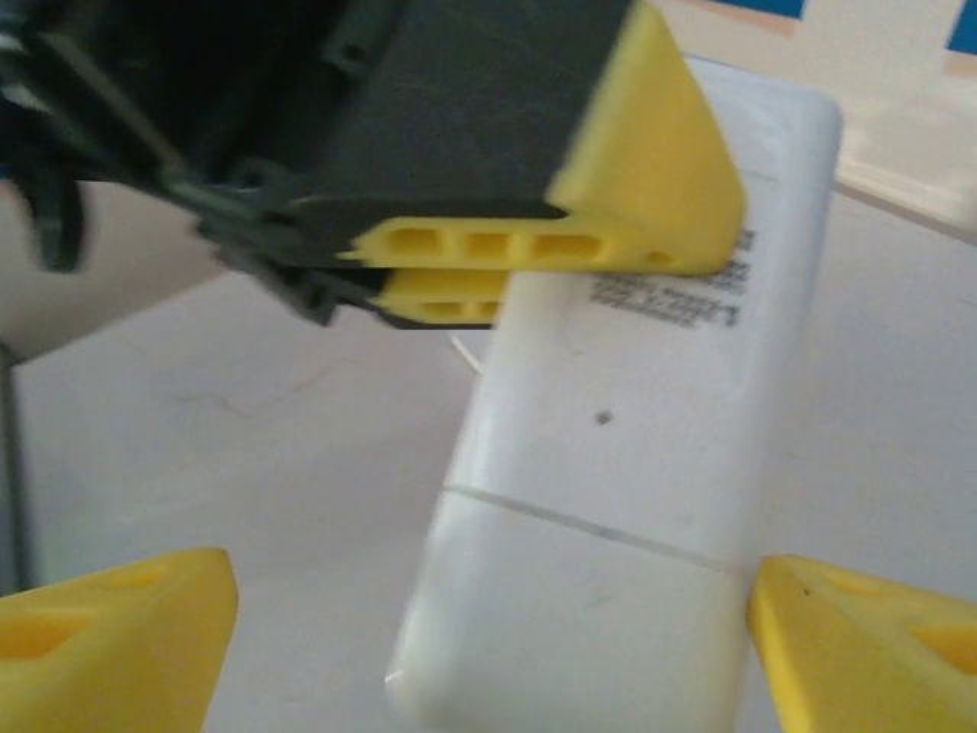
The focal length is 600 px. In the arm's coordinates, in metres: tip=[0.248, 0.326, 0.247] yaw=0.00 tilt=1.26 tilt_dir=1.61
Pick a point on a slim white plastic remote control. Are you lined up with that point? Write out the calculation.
Slim white plastic remote control: pixel (641, 460)
Going straight down, the gripper lands at: (494, 581)
Offset right in the picture ≈ 0.024 m
Offset up in the picture ≈ 0.013 m
Picture right, in the arm's axes = (cos(yaw), sin(yaw)) = (cos(0.00), sin(0.00)) = (1.000, 0.000)
Picture up, in the arm's axes = (-sin(yaw), cos(yaw)) = (0.000, 1.000)
Move = offset right × picture right + offset up × picture up = 0.024 × (1.000, 0.000) + 0.013 × (0.000, 1.000) = (0.024, 0.013) m
New position = tip + move = (0.248, 0.326) + (0.024, 0.013) = (0.272, 0.339) m
Length of the move = √(0.024² + 0.013²) = 0.027 m
Lined up (within 0.02 m)? 0.027 ≥ 0.02, so no
